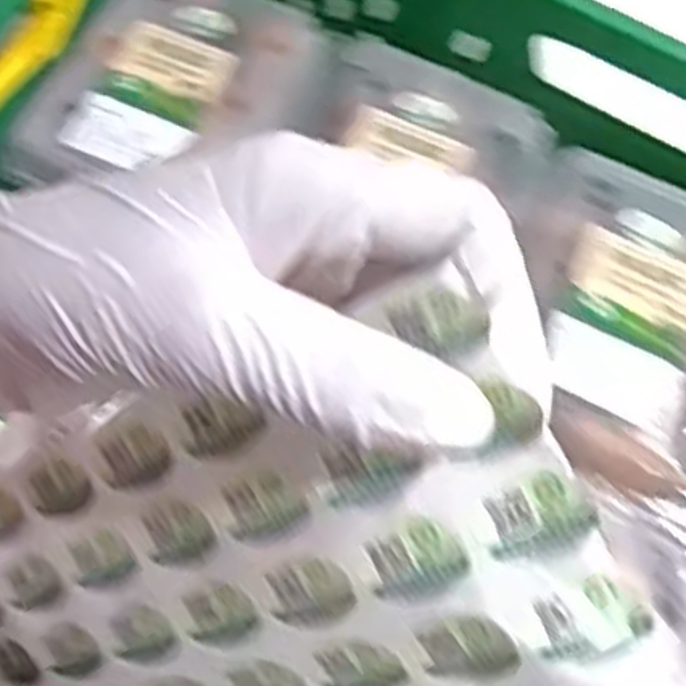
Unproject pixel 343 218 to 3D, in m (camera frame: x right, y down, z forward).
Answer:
(0.000, -0.026, 0.207)

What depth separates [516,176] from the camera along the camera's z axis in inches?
20.64

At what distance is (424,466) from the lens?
0.217 metres

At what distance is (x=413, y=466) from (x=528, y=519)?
2.4cm

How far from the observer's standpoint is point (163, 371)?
0.194m

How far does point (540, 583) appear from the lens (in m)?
0.215

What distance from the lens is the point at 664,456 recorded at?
48.3cm

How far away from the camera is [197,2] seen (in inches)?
20.60

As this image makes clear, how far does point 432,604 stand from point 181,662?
7.4 cm

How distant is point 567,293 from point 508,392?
303 millimetres

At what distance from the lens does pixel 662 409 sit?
0.484 meters

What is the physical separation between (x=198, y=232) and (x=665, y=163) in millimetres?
400

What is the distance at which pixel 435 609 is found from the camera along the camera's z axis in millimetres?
221

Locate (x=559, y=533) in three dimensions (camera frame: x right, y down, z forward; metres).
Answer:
(0.041, 0.036, 0.213)

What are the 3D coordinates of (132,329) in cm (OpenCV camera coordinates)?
(-4.1, -0.3, 19.2)

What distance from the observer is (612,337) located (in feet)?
1.624

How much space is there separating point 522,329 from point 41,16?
1.213 feet
